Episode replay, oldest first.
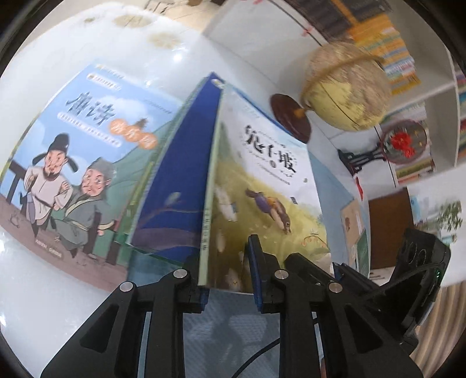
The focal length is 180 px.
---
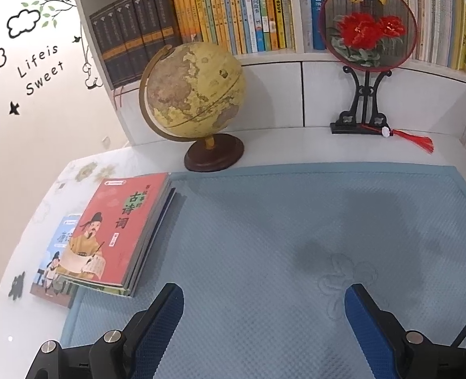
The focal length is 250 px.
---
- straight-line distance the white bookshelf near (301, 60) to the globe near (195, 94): 10 inches
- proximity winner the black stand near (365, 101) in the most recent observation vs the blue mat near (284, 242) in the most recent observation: the blue mat
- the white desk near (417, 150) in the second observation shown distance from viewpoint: 18 inches
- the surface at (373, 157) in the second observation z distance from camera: 18 inches
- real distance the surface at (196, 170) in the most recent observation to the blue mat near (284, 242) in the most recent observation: 10 inches
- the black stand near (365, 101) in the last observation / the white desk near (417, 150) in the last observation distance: 7 inches
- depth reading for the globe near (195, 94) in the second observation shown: 15 inches
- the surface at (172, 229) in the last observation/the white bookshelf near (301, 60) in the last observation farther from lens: the white bookshelf near (301, 60) in the last observation
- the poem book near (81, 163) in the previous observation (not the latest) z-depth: 5 inches
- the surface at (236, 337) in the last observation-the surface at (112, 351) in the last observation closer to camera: the surface at (112, 351) in the last observation
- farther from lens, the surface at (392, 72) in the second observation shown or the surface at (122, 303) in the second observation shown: the surface at (392, 72) in the second observation shown
